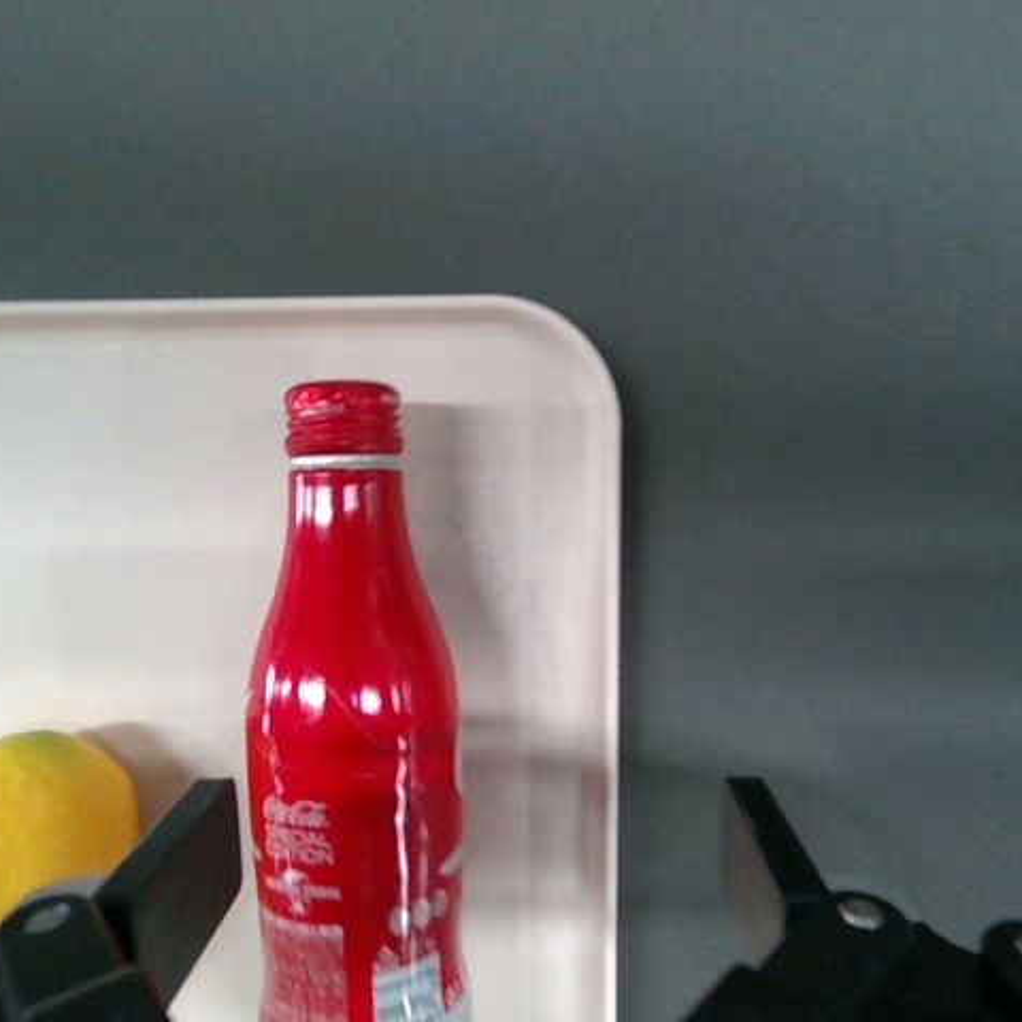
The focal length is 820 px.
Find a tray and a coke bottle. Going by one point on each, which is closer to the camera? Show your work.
Tray: pixel (47, 533), depth ≈ 23.7 cm
Coke bottle: pixel (354, 724), depth ≈ 17.0 cm
Depths: 17.0 < 23.7
Answer: coke bottle
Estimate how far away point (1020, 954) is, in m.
0.09
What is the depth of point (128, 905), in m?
0.11
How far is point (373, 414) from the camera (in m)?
0.19
